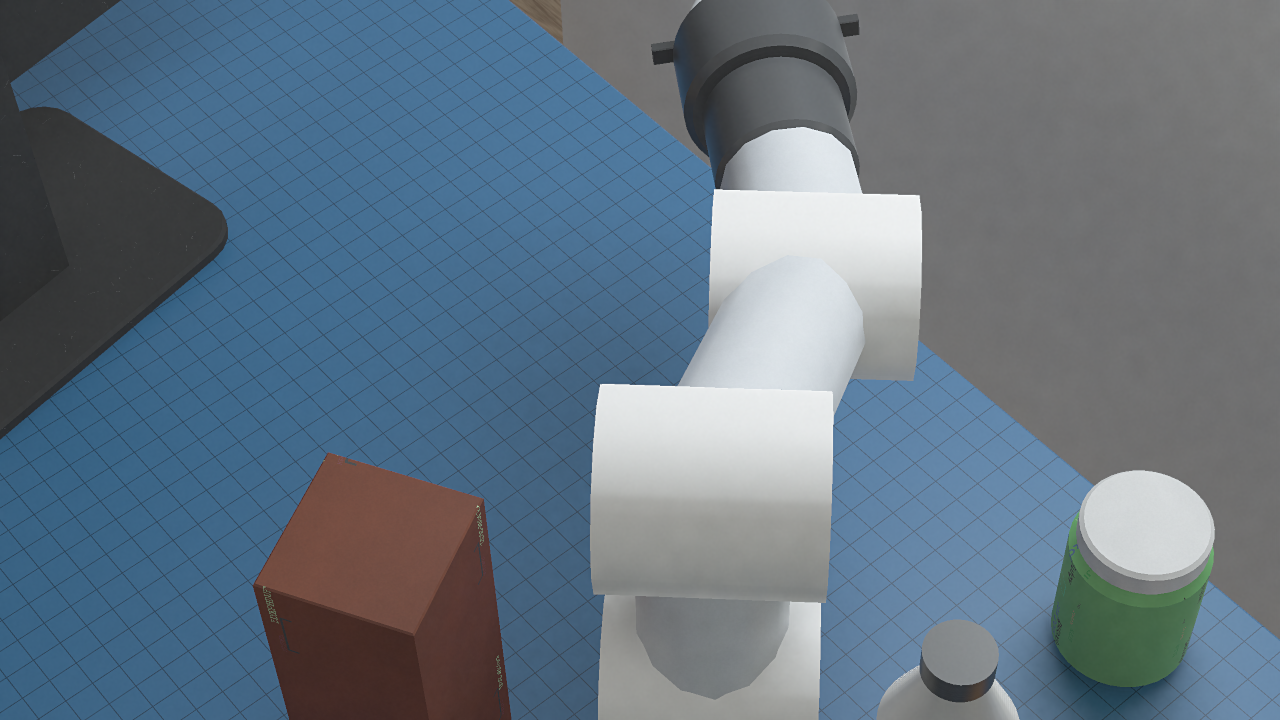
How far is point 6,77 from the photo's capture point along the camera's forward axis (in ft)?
3.824

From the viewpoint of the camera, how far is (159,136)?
53.29 inches

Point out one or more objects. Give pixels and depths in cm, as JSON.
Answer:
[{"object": "jar", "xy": [1133, 578], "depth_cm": 103.7}]

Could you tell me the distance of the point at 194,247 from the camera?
1.285m

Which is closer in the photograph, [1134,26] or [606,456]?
[606,456]

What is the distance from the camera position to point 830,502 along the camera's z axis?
839 millimetres

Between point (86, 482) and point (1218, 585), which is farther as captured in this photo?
point (1218, 585)

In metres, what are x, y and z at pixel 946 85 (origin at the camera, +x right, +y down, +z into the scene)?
(0.227, -0.203, 1.716)

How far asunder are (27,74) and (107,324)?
21.9 centimetres

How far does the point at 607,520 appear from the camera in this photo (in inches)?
33.30

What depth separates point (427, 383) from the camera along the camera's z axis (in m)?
1.234

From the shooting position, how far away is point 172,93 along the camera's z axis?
54.16 inches

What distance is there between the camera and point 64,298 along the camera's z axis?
1.263m

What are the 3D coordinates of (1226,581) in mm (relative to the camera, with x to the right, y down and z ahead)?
(448, 169, 1770)

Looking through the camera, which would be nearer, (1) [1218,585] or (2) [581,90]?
(2) [581,90]

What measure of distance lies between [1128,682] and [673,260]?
0.351 m

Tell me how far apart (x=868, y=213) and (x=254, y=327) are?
42.2 centimetres

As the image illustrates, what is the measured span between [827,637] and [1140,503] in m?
0.169
